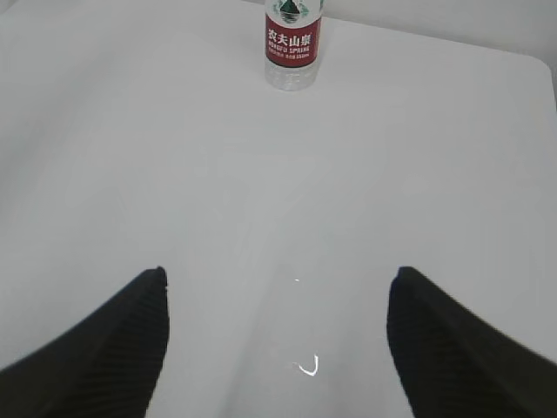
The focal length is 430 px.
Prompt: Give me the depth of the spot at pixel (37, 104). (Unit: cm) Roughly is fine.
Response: 49 centimetres.

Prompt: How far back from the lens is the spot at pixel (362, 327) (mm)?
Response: 343 millimetres.

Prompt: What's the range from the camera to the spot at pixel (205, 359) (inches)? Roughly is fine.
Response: 13 inches.

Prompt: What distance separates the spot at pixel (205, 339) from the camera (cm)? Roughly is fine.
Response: 33 centimetres.

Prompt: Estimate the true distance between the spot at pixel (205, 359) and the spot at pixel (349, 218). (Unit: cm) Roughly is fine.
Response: 18 centimetres.

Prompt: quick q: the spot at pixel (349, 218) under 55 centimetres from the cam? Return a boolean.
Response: True

